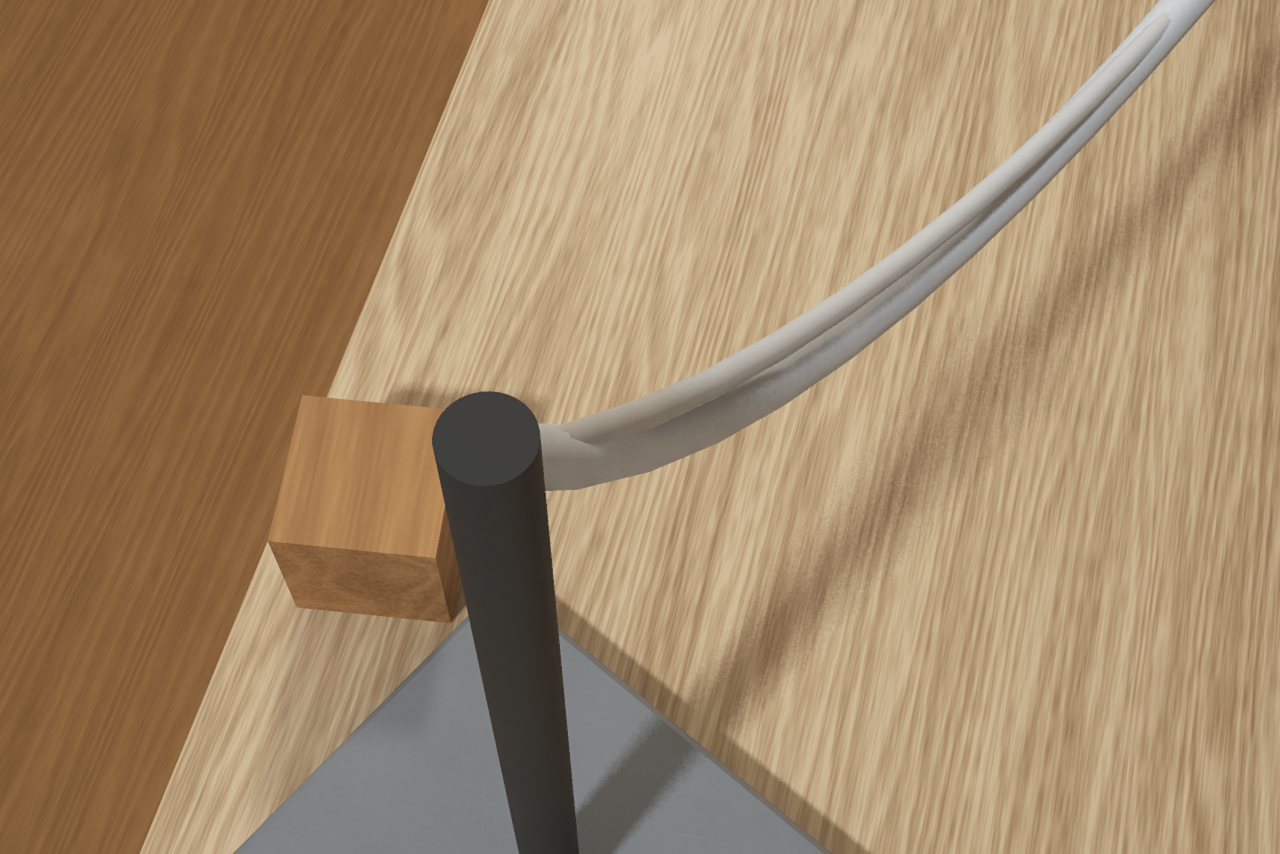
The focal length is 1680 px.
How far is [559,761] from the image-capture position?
301mm

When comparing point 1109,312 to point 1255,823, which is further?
point 1109,312

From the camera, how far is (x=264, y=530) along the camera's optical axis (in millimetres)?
1344

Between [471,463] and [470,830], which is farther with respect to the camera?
[470,830]

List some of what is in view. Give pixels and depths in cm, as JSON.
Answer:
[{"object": "cube", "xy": [365, 512], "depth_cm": 41.1}]

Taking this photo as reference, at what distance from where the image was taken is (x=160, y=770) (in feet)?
4.094

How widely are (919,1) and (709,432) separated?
32.9 centimetres

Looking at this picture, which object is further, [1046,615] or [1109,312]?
[1109,312]

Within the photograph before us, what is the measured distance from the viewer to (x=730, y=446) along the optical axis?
1.532 feet

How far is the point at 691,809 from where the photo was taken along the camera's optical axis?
40.2 cm

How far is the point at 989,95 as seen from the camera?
52.9cm

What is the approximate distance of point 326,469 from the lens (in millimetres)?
416

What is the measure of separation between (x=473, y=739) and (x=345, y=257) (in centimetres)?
110.8

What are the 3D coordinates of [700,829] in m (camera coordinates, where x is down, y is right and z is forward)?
(0.096, 0.014, 0.400)

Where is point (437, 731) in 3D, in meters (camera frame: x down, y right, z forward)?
(0.075, -0.050, 0.411)

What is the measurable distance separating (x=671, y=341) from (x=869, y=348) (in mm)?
57

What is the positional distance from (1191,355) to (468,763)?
0.237 m

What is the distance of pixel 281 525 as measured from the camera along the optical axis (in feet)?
1.341
